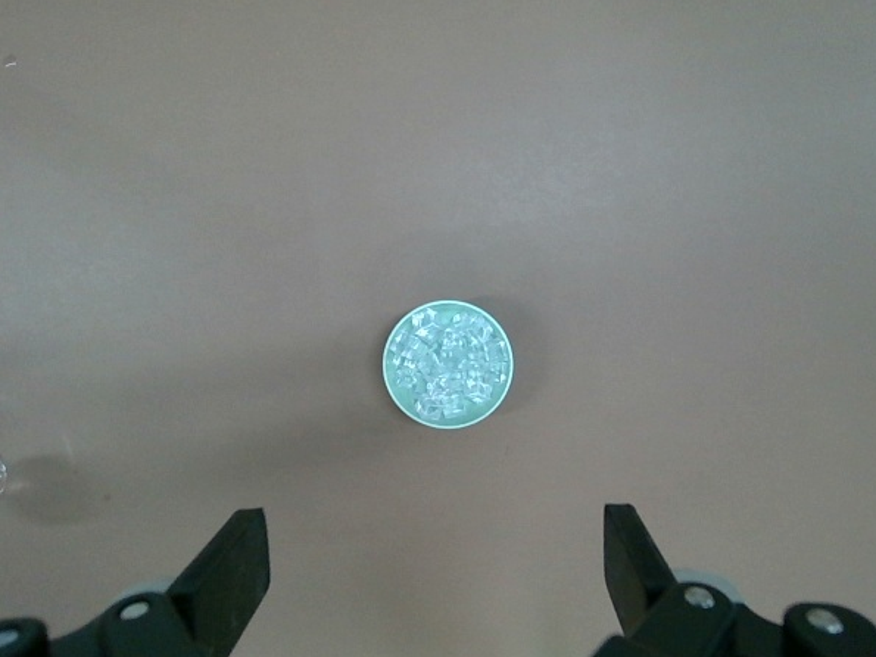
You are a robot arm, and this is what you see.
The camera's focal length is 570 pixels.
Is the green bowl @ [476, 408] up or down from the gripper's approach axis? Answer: down
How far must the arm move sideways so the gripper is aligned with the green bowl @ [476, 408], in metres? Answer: right 0.017
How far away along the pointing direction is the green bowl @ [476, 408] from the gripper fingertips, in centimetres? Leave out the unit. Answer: 42.9
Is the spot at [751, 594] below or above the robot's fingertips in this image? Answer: below
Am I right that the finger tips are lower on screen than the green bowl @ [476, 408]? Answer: yes
